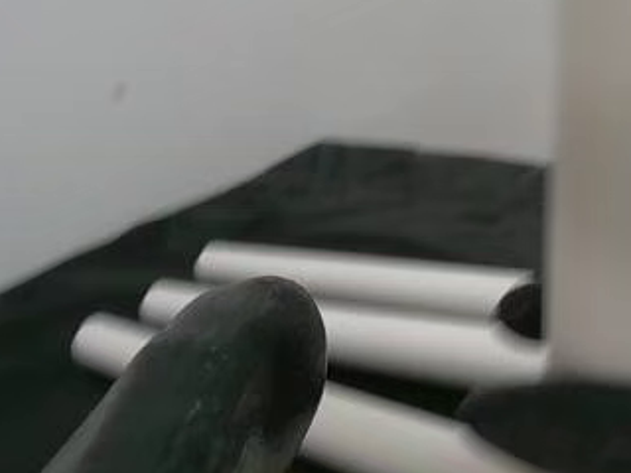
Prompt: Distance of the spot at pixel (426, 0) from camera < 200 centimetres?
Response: Yes

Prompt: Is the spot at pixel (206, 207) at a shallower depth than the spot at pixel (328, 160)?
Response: Yes

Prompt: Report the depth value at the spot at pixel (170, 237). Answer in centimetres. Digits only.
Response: 65.7

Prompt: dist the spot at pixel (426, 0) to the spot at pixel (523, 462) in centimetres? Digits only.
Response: 77.7

